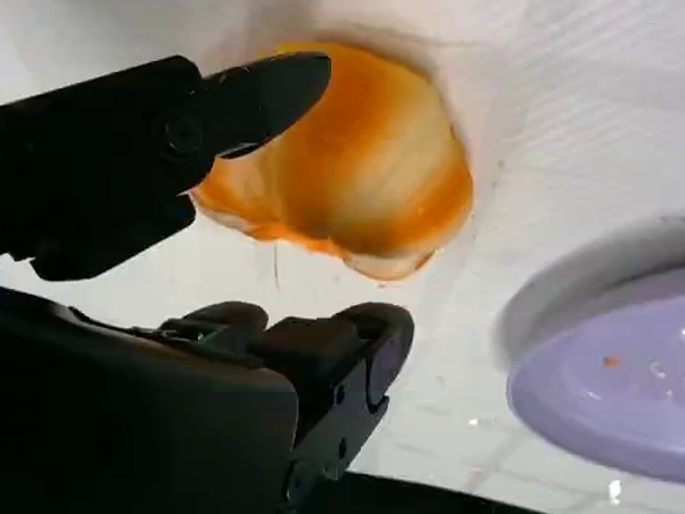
Q: Range to the surface at [478, 402] (inches)? A rough figure will do. Answer in JSON.
A: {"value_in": 13}
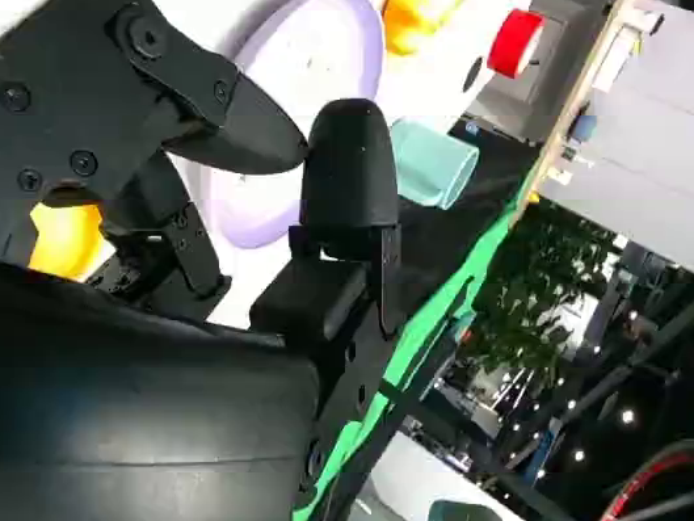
Q: Range to the red button at [514, 42] (inches)? A rough figure will do. Answer in JSON.
A: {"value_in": 29}
